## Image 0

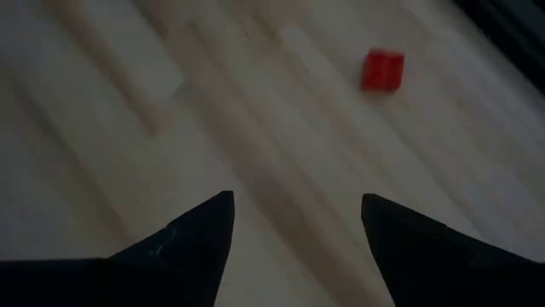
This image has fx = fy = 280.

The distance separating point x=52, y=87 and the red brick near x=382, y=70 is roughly 12.8 in.
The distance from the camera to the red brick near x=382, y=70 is 9.8 in.
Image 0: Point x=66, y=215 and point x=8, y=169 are 3.1 in apart.
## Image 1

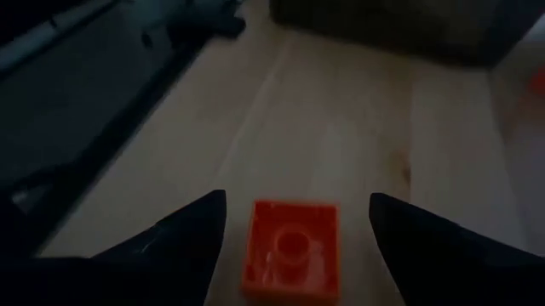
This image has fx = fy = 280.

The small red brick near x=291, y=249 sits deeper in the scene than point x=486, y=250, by 1.3 in.
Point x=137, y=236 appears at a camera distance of 2.7 in.
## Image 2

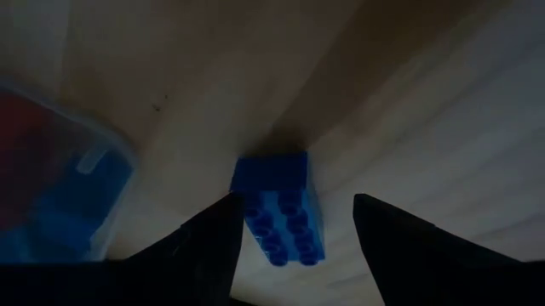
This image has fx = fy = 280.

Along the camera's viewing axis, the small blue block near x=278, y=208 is 4.5 in out.
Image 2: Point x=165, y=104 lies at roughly 4.2 in from the camera.
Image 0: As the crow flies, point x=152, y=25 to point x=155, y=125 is 4.2 in.
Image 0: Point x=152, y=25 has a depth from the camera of 11.1 in.
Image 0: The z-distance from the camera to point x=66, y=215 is 10.4 in.
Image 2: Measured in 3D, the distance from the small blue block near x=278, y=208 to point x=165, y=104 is 2.4 in.
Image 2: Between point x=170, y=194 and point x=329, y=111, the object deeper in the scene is point x=170, y=194.
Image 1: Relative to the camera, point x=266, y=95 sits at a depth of 6.9 in.
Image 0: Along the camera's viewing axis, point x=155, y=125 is 10.6 in out.
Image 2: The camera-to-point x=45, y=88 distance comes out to 4.1 in.
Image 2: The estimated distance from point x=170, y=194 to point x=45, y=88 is 2.8 in.
